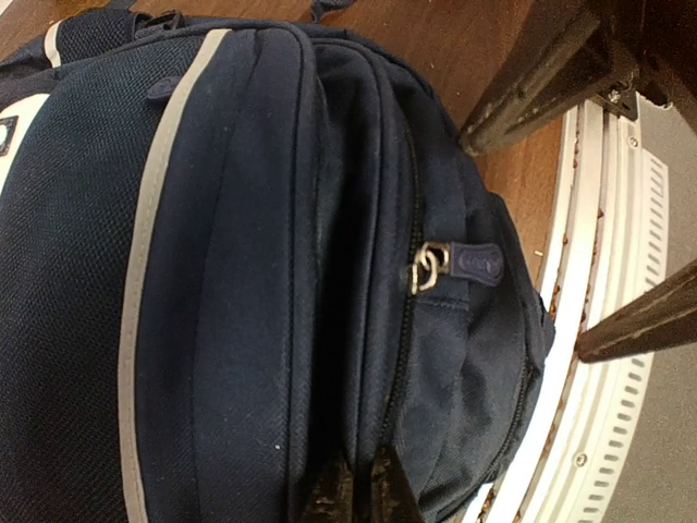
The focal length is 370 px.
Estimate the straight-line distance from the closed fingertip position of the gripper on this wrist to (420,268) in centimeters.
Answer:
5.6

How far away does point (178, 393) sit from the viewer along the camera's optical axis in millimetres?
90

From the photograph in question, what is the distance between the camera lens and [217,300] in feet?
0.30

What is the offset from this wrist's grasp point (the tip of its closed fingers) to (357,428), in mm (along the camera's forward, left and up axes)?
(-11, 1, 16)

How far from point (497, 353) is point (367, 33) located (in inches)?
10.57

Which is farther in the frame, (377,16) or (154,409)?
(377,16)

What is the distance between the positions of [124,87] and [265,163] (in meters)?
0.09

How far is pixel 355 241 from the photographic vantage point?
0.303 ft

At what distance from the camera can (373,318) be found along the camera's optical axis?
86mm

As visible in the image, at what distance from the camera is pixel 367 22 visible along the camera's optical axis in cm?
26.0

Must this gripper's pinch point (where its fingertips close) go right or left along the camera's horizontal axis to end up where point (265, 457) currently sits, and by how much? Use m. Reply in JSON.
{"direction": "left", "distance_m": 0.024}

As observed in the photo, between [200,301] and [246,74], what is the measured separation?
0.07 metres

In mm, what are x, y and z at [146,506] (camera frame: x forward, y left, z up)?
(90, 70, -77)

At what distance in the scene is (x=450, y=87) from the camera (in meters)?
0.25

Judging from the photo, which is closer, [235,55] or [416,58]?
[235,55]

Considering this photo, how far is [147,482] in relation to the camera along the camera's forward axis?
9.1cm

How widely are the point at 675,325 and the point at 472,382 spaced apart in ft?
0.21

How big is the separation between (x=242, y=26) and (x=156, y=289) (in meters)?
0.10

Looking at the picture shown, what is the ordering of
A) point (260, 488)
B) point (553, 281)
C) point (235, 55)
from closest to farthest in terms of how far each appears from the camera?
point (260, 488)
point (235, 55)
point (553, 281)

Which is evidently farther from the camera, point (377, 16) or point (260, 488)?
point (377, 16)

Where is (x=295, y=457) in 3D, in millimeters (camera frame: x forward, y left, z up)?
(80, 15, -44)

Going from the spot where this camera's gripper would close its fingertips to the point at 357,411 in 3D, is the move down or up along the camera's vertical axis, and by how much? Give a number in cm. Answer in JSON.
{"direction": "up", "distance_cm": 2.0}

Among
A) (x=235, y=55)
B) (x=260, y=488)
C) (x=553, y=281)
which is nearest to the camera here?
(x=260, y=488)

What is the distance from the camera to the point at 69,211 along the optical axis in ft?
0.36

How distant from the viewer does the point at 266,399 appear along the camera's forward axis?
0.08 meters

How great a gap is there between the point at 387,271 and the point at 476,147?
4.8cm

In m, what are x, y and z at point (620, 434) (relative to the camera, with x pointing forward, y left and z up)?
(0.215, -0.204, -0.126)
